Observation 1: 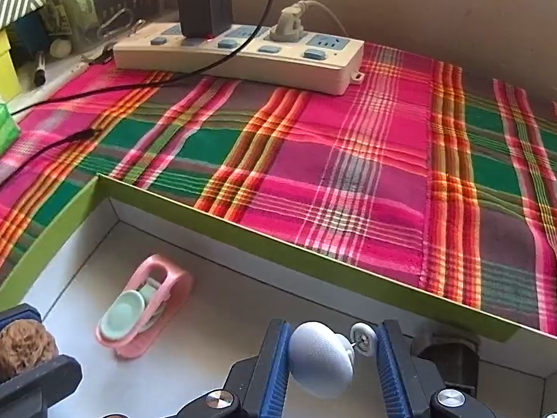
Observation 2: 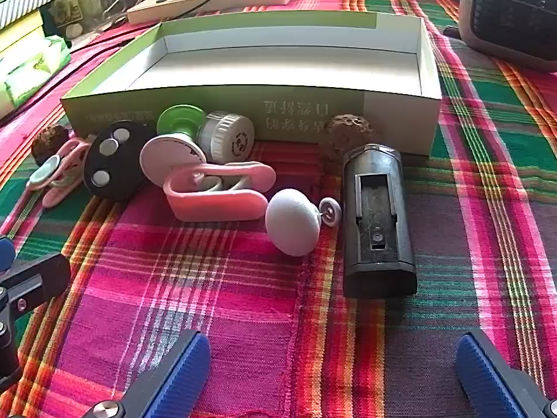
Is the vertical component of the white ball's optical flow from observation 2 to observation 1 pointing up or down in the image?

down

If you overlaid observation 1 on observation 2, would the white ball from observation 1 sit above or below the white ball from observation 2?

below

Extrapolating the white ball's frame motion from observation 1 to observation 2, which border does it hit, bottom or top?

top

